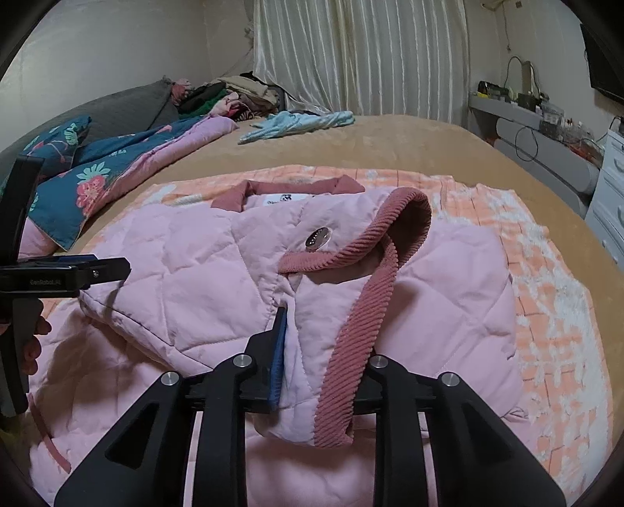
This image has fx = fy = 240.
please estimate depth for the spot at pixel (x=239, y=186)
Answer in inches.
Around 15.4 in.

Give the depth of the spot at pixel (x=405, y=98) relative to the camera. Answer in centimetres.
Maybe 188.1 cm.

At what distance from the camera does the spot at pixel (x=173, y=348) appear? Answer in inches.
The camera is 5.3 in from the spot at pixel (x=173, y=348).

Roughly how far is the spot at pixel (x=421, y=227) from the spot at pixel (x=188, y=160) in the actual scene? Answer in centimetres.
Estimated: 99.1 cm.

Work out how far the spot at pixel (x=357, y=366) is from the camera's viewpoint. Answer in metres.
Around 0.070 m.

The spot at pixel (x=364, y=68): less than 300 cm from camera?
Yes.

